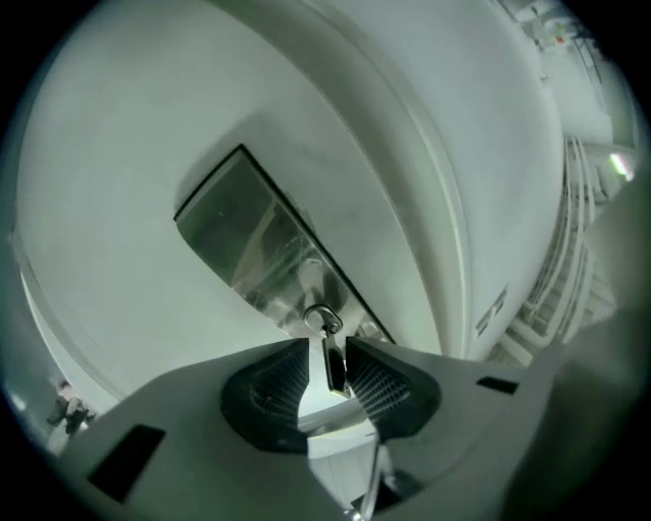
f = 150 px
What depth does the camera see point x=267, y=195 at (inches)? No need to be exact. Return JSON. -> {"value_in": 3}
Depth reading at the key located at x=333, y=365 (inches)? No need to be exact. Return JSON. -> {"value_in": 4}
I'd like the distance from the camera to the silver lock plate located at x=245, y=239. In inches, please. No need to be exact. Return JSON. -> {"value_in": 3}
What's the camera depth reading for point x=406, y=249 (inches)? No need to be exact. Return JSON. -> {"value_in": 5}
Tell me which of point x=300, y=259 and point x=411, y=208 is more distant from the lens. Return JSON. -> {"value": "point x=411, y=208"}
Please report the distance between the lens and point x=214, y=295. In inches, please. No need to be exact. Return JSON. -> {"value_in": 4}
